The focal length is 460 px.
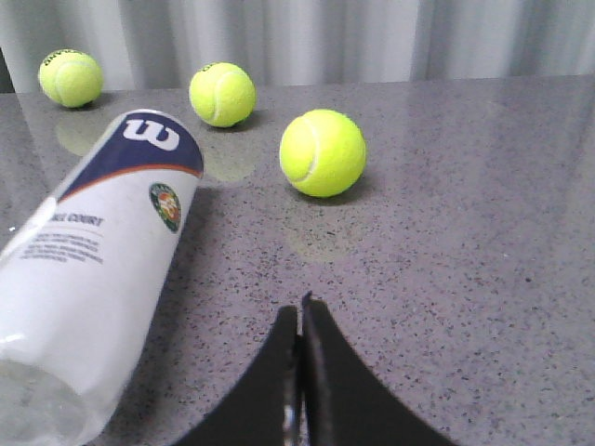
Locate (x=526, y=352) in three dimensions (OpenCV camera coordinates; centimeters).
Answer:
(11.6, 7.0, 23.0)

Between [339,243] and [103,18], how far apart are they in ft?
1.533

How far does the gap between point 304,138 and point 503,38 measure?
435 millimetres

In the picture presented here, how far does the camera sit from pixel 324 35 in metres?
0.613

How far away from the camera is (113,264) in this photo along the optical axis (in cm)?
19.8

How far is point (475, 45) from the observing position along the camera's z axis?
62.6 cm

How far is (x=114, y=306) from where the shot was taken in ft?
0.610

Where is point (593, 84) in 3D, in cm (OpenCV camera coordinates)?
(38.8, -16.6, 59.9)

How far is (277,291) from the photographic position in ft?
0.884

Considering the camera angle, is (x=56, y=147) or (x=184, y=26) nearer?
(x=56, y=147)

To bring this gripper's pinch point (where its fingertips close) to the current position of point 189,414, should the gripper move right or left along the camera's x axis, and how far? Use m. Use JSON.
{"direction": "left", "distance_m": 0.050}

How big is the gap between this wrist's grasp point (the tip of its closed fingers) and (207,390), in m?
0.118

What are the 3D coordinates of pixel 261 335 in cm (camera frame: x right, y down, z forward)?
(-1.7, 6.5, 24.1)

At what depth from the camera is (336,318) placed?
0.251 m

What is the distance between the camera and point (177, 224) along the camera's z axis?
0.841 ft

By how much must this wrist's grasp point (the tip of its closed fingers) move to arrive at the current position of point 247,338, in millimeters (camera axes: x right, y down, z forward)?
(-27, 34, 123)

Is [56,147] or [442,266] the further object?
[56,147]

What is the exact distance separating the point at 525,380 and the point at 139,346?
0.176m

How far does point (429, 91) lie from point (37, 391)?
543 mm

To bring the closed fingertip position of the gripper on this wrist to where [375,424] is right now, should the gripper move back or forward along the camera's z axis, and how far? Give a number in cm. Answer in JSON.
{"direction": "back", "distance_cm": 5.1}

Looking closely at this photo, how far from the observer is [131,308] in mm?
193

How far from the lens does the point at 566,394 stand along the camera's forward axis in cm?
21.0

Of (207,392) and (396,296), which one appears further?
(396,296)

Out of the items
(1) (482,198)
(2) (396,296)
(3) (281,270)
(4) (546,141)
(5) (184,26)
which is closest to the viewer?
(2) (396,296)

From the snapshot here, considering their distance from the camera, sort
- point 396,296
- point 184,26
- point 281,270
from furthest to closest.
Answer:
point 184,26 → point 281,270 → point 396,296

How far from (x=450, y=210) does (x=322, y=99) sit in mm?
273

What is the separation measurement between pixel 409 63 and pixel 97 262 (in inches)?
21.36
